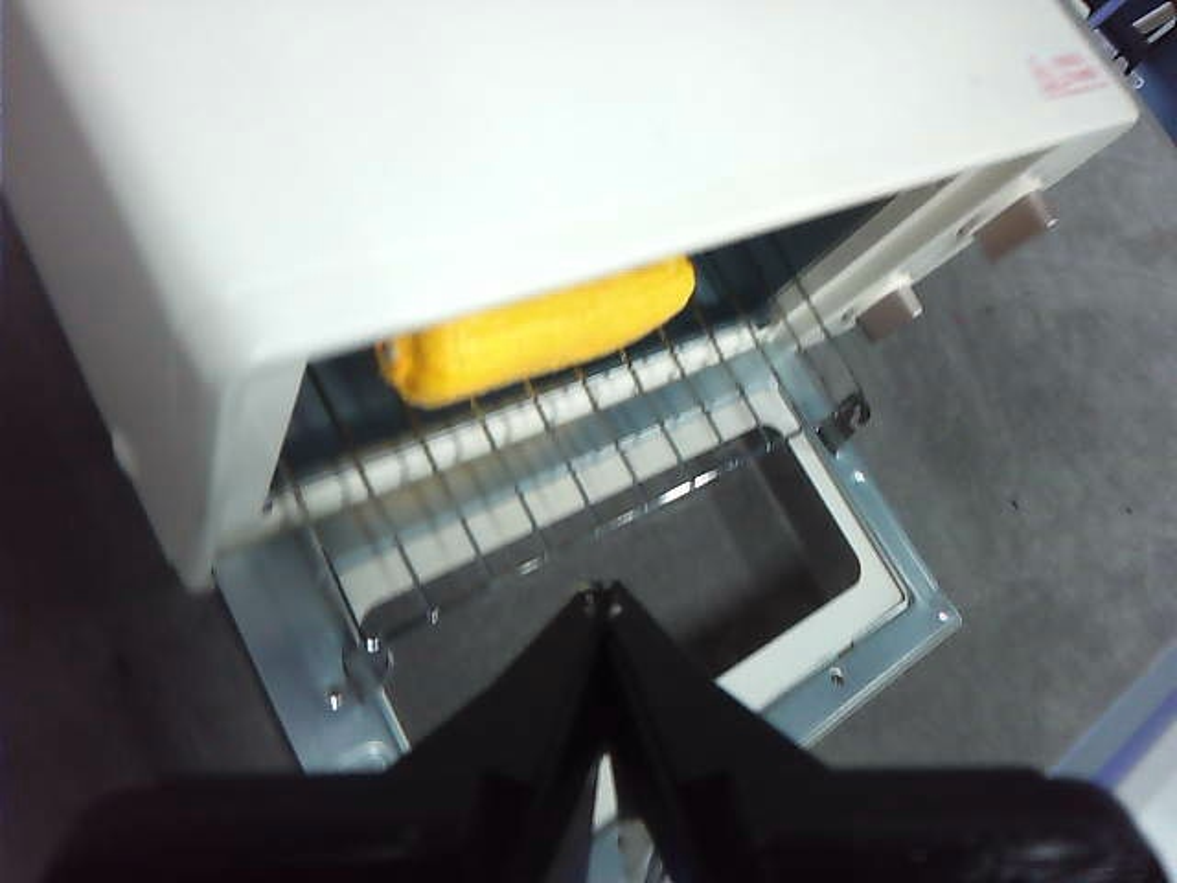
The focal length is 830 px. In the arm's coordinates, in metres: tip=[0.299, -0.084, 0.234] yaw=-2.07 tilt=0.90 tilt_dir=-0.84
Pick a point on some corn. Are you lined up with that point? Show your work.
Corn: pixel (455, 359)
Spot straight below the gripper: (370, 783)
Gap right in the image ≈ -0.007 m, after correcting for the viewing angle (in raw pixels, the point is right of the landing spot)
Gap up in the image ≈ 0.109 m
Image right, in the arm's axes = (cos(yaw), sin(yaw)) = (cos(-2.07), sin(-2.07)) = (-0.479, -0.878)
Image up, in the arm's axes = (-sin(yaw), cos(yaw)) = (0.878, -0.479)
Move = gap right × image right + gap up × image up = -0.007 × (-0.479, -0.878) + 0.109 × (0.878, -0.479) = (0.099, -0.046) m
New position = tip + move = (0.299, -0.084) + (0.099, -0.046) = (0.398, -0.130) m
Length of the move = √(0.099² + (-0.046)²) = 0.109 m
Lined up (within 0.02 m)? 0.109 ≥ 0.02, so no
